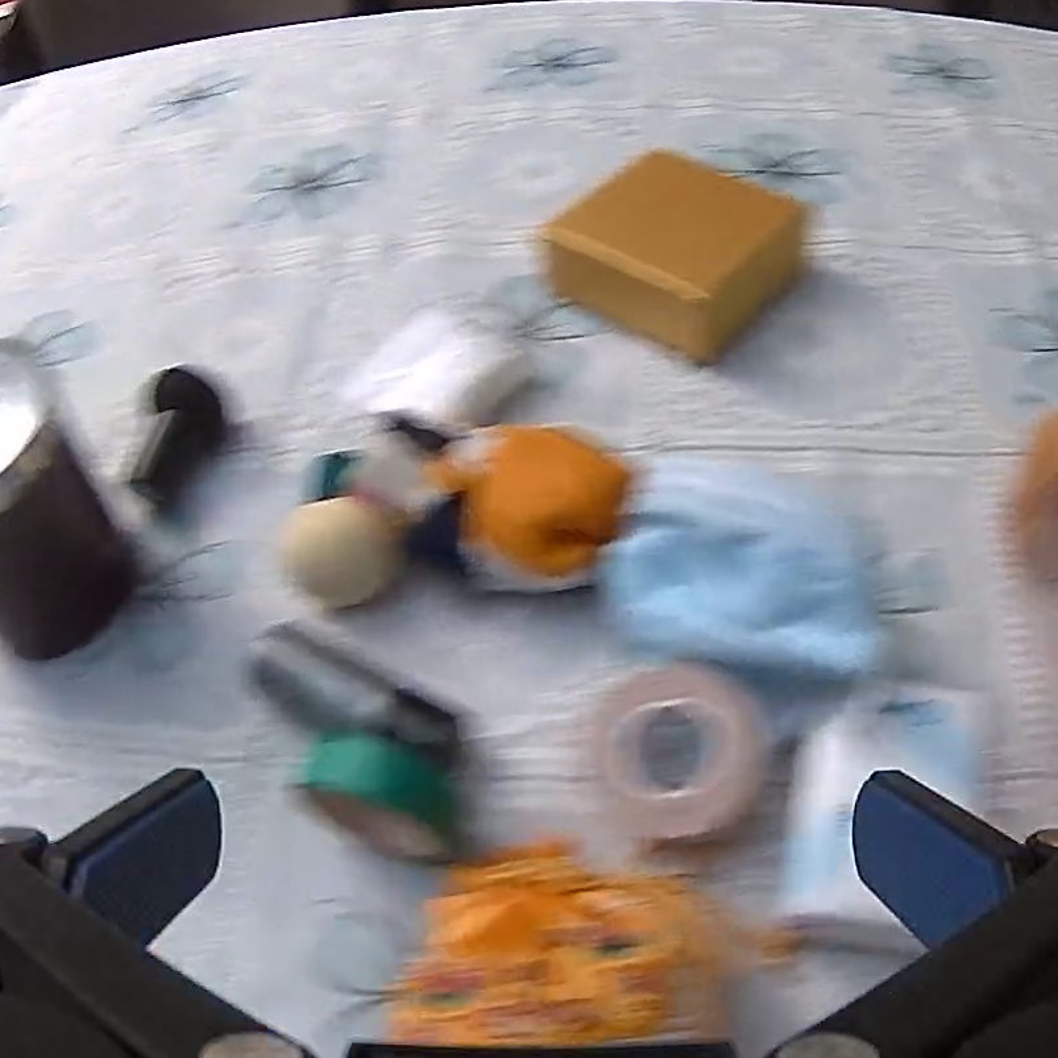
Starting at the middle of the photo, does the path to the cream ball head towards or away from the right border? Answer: away from
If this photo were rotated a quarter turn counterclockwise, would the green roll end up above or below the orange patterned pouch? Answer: below
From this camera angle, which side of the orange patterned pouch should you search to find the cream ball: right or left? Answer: left
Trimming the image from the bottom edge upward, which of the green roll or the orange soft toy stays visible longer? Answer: the orange soft toy
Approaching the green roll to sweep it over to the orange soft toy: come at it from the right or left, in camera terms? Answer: left
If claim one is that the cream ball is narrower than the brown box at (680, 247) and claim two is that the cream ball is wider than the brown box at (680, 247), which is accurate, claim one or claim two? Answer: claim one
